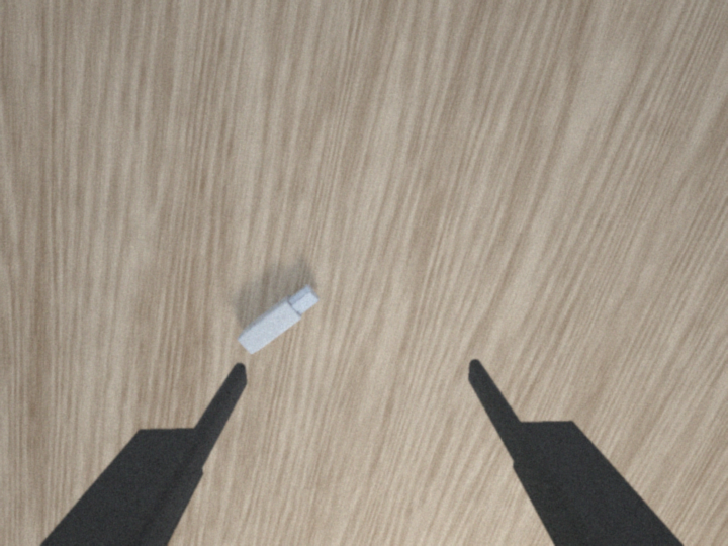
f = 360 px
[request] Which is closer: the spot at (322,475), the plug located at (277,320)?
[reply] The plug located at (277,320).
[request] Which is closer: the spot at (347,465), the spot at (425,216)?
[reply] The spot at (425,216).
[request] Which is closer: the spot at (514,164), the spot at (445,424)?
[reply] The spot at (514,164).
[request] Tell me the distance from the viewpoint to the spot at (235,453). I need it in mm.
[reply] 262 mm.
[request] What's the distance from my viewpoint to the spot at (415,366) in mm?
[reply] 253 mm.
